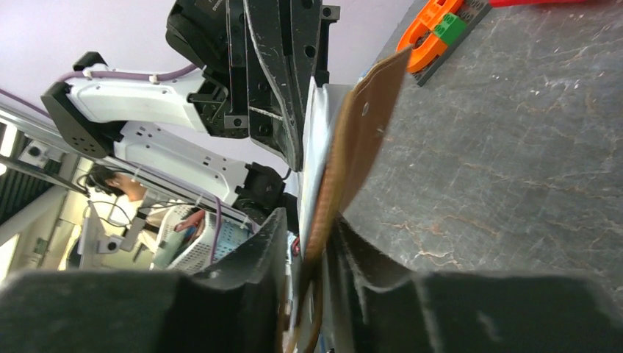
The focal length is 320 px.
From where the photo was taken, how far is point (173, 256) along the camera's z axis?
888 mm

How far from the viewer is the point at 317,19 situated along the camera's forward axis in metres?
0.207

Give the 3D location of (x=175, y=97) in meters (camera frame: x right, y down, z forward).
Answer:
(-0.151, -0.090, 0.356)

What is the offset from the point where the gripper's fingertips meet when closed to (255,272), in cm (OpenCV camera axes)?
(-1.1, 0.5, -7.6)

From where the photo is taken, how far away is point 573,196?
216mm

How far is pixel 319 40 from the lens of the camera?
22.6cm

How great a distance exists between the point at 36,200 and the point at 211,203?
4.800 meters

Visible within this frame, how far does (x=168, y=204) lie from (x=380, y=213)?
66.1 centimetres

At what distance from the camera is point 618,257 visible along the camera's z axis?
0.594ft

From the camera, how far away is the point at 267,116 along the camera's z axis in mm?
227

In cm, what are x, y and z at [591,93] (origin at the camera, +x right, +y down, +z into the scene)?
(21.2, -6.4, 23.7)

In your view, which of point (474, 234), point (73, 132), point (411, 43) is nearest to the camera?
point (474, 234)

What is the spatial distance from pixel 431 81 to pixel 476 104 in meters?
0.117

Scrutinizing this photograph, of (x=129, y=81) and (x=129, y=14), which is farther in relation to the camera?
(x=129, y=14)

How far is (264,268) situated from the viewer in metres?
0.078

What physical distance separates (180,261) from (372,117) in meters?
0.861

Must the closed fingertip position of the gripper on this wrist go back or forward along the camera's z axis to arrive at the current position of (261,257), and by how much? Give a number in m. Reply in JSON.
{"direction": "back", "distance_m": 0.064}

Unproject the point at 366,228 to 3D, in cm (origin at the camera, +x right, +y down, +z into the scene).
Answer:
(7.6, 6.7, 42.2)

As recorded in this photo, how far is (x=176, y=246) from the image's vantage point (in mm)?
899

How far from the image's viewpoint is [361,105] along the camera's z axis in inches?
4.35

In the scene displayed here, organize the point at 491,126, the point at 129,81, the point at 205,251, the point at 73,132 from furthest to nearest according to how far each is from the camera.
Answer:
the point at 205,251
the point at 73,132
the point at 129,81
the point at 491,126

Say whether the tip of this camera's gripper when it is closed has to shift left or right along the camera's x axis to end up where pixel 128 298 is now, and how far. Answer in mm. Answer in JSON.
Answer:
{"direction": "left", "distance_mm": 17}

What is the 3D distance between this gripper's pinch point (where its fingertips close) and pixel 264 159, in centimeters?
73.4

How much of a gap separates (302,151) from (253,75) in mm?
82

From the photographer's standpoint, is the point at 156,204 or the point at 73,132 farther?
the point at 156,204

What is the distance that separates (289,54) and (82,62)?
36.1cm
